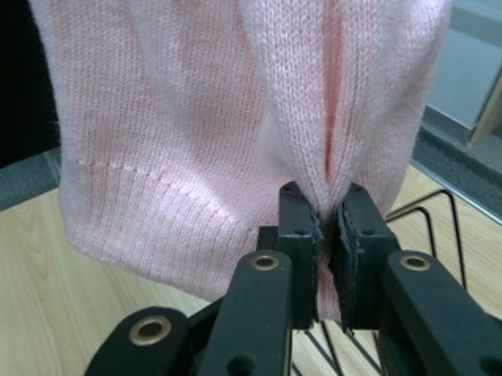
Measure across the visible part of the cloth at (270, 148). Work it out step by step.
Physical span ≈ 12.3 cm
Opposite edges: (62, 148), (411, 148)
Apparent span = 411 - 62 = 349 px
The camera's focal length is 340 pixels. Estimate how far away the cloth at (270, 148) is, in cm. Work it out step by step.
Distance = focal length * physical span / apparent span = 340 * 12.3 / 349 = 12.0 cm
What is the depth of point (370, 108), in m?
0.088
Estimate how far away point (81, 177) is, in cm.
12.6
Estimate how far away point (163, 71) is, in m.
0.107
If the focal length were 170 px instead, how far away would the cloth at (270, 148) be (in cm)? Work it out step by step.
Distance = focal length * physical span / apparent span = 170 * 12.3 / 349 = 6.0 cm
